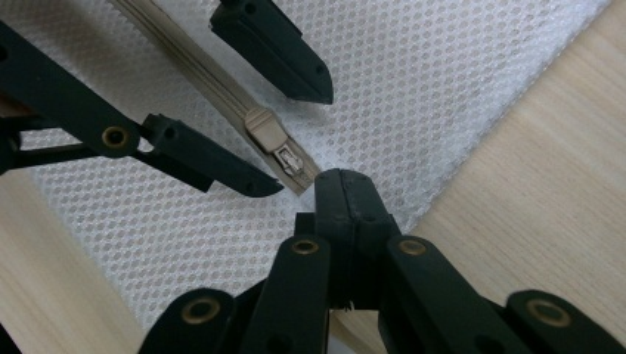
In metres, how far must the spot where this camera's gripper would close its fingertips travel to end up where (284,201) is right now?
0.020

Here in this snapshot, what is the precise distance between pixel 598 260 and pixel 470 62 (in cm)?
7.9

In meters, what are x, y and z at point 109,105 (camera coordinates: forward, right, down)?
(0.080, -0.051, -0.018)

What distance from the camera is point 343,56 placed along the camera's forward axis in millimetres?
124

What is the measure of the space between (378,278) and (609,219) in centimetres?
9.0

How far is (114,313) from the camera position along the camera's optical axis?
0.397ft

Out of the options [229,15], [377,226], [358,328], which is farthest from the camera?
[358,328]

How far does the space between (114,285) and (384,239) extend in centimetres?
11.1

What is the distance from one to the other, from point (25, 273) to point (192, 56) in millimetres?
110

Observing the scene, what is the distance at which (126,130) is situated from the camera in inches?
3.27

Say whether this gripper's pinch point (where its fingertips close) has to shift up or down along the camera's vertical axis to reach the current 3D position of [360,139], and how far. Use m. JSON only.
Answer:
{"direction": "up", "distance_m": 0.020}

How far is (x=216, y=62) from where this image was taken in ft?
0.424

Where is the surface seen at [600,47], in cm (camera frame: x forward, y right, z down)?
(11.3, 10.2, -4.6)

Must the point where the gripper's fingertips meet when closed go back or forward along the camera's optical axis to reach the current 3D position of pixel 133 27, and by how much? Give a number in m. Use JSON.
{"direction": "forward", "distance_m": 0.025}

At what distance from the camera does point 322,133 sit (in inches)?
4.78

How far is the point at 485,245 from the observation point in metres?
0.108

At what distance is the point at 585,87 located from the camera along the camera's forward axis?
0.112 m

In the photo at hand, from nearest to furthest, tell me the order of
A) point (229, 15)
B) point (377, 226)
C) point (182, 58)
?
point (377, 226), point (229, 15), point (182, 58)

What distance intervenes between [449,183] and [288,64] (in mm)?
68

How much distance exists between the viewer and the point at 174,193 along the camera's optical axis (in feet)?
0.408

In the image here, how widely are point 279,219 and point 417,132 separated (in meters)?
0.059

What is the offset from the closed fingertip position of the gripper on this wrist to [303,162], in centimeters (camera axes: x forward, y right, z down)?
(0.6, -1.2, -1.2)

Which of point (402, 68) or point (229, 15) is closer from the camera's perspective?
point (229, 15)

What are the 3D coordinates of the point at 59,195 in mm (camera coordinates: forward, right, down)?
(131, -104, 8)

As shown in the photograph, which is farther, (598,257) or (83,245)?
(83,245)

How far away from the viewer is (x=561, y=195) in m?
0.108

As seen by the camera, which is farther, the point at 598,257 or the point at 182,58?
the point at 182,58
